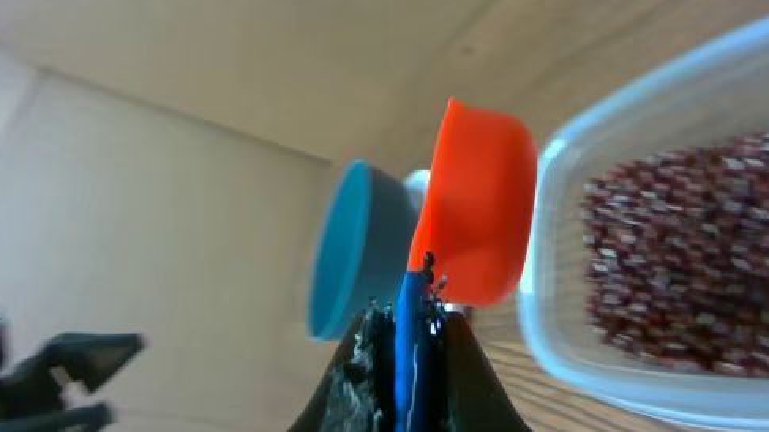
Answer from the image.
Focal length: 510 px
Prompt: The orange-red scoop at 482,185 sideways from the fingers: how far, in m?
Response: Right by 0.014 metres.

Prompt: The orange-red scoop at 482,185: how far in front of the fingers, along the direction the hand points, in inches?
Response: 1.9 inches.

